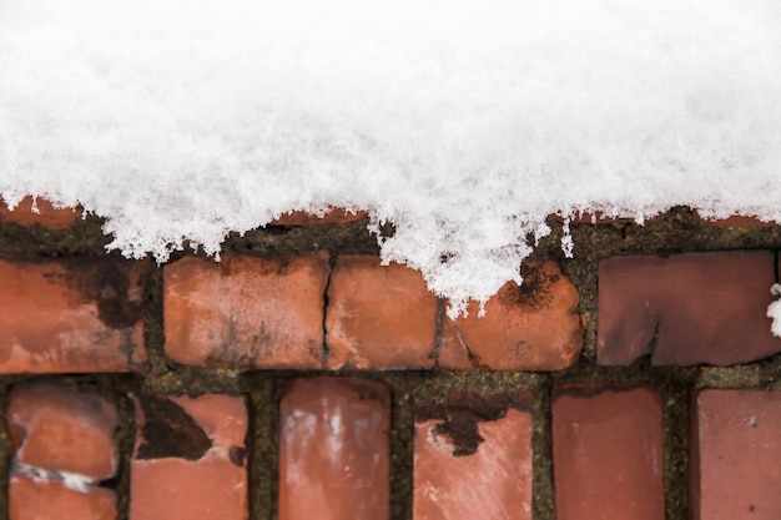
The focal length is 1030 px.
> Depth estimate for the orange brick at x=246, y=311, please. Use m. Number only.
0.526
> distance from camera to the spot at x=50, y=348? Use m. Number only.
0.532
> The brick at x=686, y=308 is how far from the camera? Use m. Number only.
0.523
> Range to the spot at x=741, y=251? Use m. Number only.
0.517
